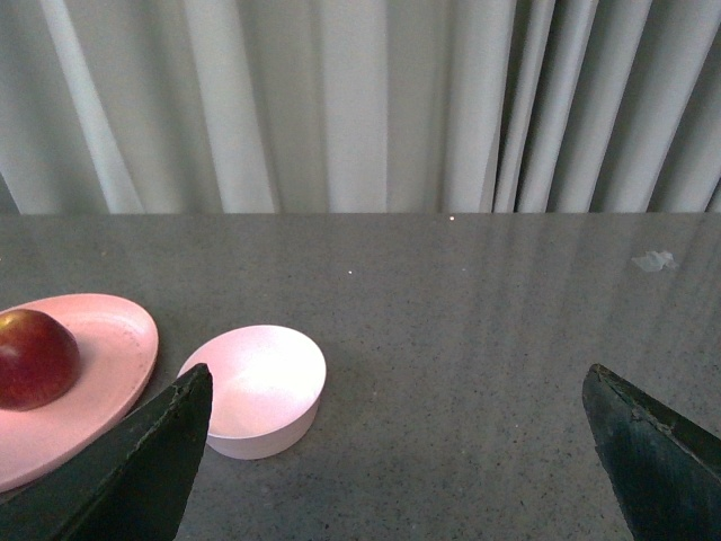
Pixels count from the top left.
Along the tool axis, the bowl at [266, 369] sits beyond the tool tip by 24.5 cm.
Measured along the approach axis, the fingertips are short of the apple at [38, 349] by 21.4 cm.
With the gripper as reference, the bowl at [266, 369] sits to the left.
The apple at [38, 349] lies to the gripper's left.
